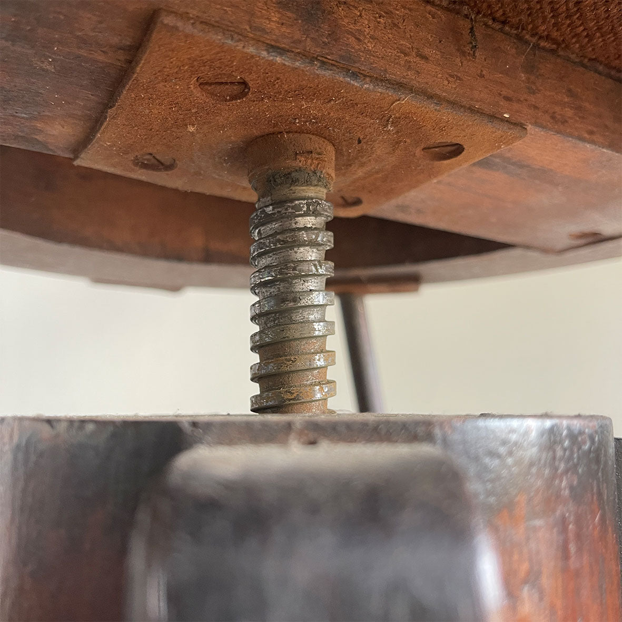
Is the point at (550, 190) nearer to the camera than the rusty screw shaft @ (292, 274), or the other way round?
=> rusty screw shaft @ (292, 274)
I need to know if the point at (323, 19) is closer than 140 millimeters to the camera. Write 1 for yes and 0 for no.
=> 0
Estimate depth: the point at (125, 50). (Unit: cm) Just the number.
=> 20.8
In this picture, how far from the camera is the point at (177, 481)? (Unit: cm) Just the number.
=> 17.9
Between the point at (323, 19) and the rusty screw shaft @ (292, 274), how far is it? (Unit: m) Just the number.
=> 0.063
